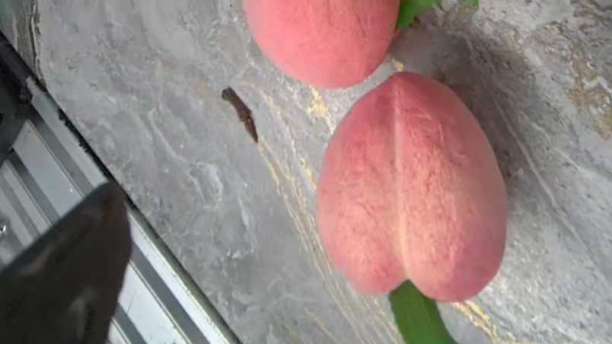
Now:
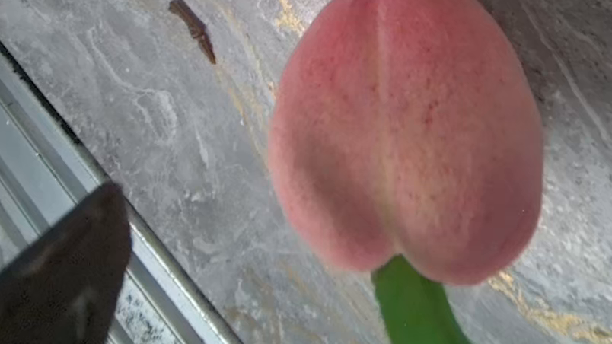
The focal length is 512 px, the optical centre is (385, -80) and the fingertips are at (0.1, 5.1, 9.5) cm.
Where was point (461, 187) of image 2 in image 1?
[449, 229]
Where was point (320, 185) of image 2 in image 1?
[356, 228]
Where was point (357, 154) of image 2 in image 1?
[381, 207]
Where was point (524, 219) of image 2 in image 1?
[492, 254]
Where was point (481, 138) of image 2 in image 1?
[462, 196]
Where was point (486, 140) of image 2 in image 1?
[465, 198]
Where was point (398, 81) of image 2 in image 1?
[408, 157]
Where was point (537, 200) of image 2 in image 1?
[501, 242]
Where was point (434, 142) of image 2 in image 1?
[432, 198]
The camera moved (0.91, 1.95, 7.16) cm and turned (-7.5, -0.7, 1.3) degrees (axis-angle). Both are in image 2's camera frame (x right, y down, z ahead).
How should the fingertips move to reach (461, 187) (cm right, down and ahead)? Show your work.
Same point in image 1: (449, 229)
Lens distortion: small, but non-square pixels can throw off triangulation
Estimated depth ≈ 9.9 cm
Right of the camera ≈ 1.5 cm
Down from the camera ≈ 4.9 cm
Offset = (right, down, depth) - fingertips = (1.5, 4.9, 9.9) - (0.1, 5.1, 9.5) = (1.4, -0.2, 0.4) cm
Between the fingers? yes
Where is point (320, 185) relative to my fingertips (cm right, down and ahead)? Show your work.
Same point in image 1: (356, 228)
Lens distortion: small
Without the rotation = (356, 228) rotated by (7.5, 0.7, -1.3) degrees = (370, 143)
Disparity in x = 370 - 320 = 50 px
Pixels from centre = 370 - 385 = -15 px
Depth = (focal length · move right - pixels from centre · move ahead) / disparity = (512 · 0.91 - (-15) · 7.16) / 50 = (465.92 - (-107.4)) / 50 = 573.32 / 50 = 11.5 cm
Right of the camera ≈ -1.5 cm
Down from the camera ≈ 5.6 cm
Offset = (right, down, depth) - fingertips = (-1.5, 5.6, 11.5) - (0.1, 5.1, 9.5) = (-1.6, 0.5, 2.0) cm
Between the fingers? no
